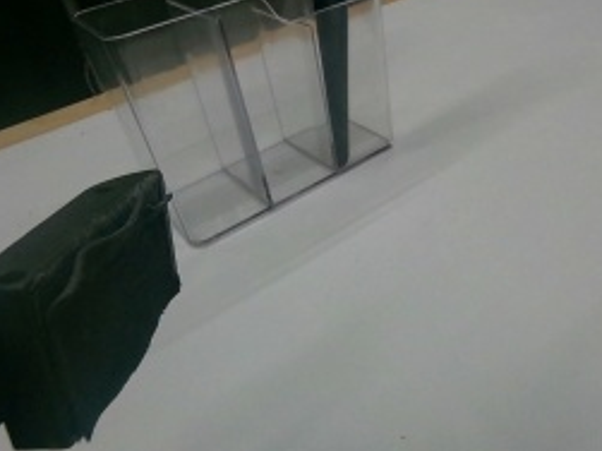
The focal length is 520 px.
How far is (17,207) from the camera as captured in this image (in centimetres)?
32.5

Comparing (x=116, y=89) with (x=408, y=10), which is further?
(x=408, y=10)

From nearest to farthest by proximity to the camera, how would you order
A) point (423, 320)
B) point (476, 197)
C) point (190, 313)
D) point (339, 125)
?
point (423, 320) → point (190, 313) → point (476, 197) → point (339, 125)

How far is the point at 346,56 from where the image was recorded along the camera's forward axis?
248 mm

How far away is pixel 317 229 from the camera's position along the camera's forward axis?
24.8 centimetres

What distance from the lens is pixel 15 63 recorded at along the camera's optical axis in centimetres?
156.7

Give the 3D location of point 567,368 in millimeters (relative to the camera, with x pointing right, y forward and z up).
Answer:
(87, 162, -47)

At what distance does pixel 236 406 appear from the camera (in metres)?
0.180

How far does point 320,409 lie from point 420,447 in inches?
1.39

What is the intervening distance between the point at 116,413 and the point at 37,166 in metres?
0.231

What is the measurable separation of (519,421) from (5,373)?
5.43 inches

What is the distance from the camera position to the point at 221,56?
0.217m

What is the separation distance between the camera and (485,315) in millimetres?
186

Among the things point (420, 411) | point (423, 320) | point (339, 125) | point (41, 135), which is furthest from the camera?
point (41, 135)

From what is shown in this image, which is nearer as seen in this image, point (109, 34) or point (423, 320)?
point (423, 320)

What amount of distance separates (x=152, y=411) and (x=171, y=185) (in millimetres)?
95

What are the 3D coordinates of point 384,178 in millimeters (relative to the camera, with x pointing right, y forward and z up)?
(45, 270, 25)

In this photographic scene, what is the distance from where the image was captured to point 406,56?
1.309 ft

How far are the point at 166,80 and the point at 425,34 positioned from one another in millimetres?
288

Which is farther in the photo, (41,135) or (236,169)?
(41,135)

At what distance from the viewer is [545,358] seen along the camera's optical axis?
16.7cm

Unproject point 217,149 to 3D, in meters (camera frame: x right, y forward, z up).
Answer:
(-0.036, 0.237, 0.034)

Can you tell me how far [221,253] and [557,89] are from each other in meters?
0.230
